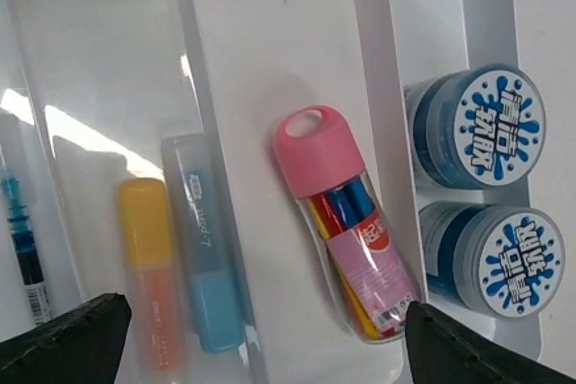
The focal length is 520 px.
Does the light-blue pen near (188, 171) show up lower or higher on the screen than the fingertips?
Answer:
higher
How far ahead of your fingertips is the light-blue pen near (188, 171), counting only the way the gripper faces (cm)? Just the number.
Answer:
11.9
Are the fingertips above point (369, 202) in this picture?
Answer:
no
